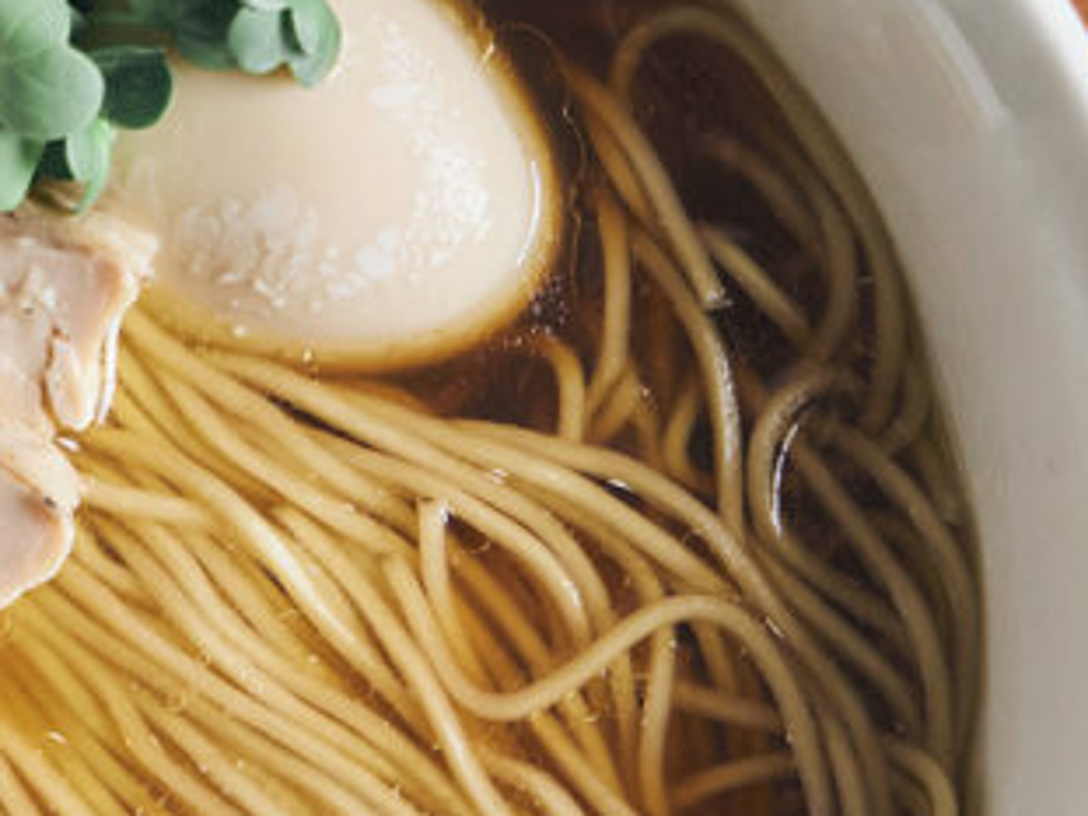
Operator: Estimate the camera's range to the soft-boiled egg half.
[A] 16.3 centimeters [B] 34.9 centimeters [C] 7.6 centimeters [D] 74.9 centimeters
Robot: [B]
